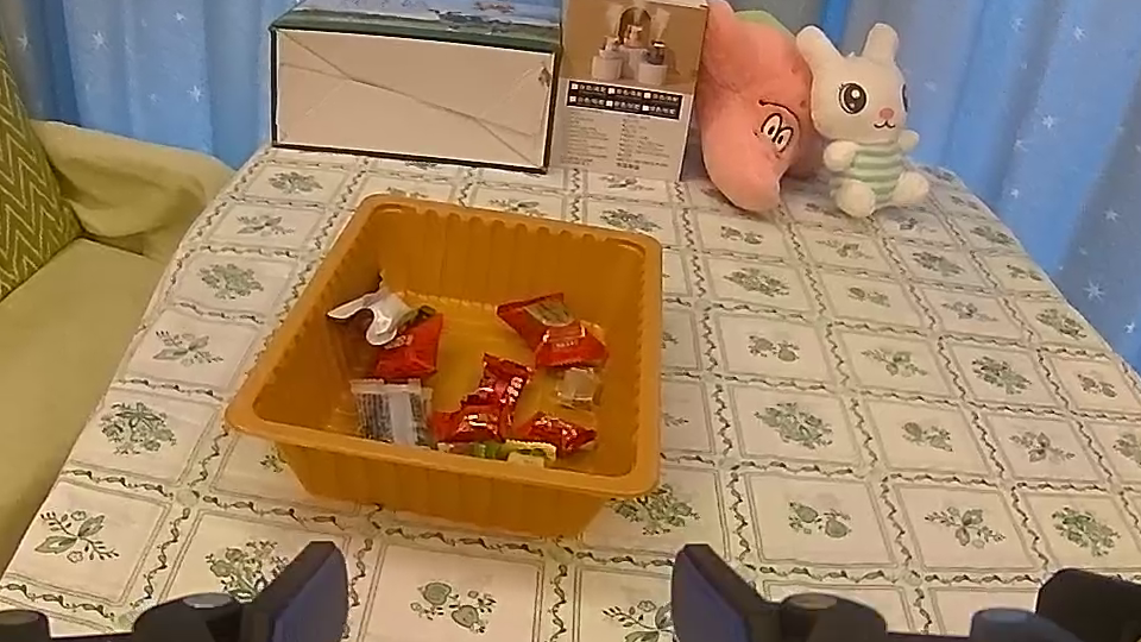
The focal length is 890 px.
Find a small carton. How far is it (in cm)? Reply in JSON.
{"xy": [628, 30], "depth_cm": 79.4}
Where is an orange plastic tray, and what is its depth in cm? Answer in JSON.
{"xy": [462, 260], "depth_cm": 64.1}
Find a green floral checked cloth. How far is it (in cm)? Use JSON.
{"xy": [892, 416], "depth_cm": 58.1}
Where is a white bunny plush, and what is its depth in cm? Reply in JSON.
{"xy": [859, 100], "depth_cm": 79.3}
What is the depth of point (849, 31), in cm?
95.9
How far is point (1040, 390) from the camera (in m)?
0.624
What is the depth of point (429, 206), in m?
0.635
